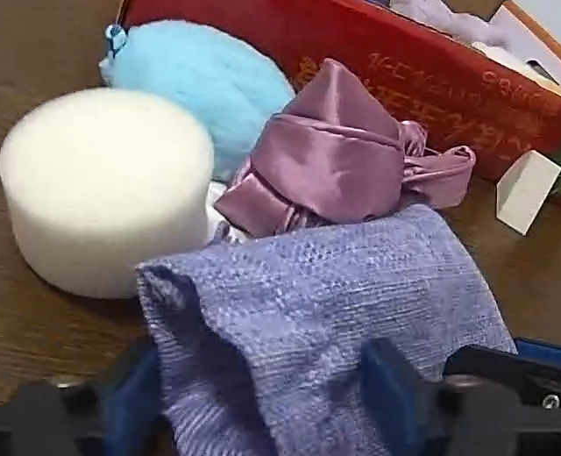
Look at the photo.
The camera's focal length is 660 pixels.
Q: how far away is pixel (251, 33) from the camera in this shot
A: 29.4 centimetres
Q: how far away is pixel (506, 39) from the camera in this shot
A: 52.1 centimetres
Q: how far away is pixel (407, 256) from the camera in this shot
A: 17.6 centimetres
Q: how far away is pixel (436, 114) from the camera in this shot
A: 33.9 centimetres
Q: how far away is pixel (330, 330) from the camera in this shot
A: 15.2 centimetres
